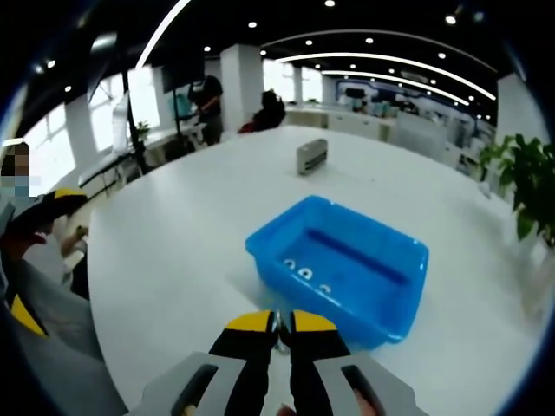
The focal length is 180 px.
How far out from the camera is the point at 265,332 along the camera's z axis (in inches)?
2.92

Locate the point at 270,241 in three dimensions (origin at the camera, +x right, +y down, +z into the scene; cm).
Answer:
(-1.0, 2.1, 20.5)

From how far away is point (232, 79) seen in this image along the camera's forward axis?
8.606 ft

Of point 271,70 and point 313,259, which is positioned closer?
point 313,259

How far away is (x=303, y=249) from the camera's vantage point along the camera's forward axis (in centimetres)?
23.8

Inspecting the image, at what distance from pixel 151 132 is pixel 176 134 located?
79.07 inches

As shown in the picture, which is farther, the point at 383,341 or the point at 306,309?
the point at 306,309

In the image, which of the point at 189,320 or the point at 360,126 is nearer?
the point at 189,320

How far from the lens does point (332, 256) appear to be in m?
0.226

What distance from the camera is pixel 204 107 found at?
1698 mm

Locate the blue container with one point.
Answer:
(259, 247)

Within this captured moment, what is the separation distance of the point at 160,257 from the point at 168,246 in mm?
24

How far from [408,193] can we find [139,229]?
586 millimetres

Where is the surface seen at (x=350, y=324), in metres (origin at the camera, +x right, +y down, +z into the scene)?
(0.058, 0.083, 0.125)

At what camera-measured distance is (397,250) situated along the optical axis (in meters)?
0.181

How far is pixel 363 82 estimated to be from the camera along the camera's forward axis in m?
3.674

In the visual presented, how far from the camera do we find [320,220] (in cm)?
24.1

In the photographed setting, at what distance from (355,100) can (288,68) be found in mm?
2102
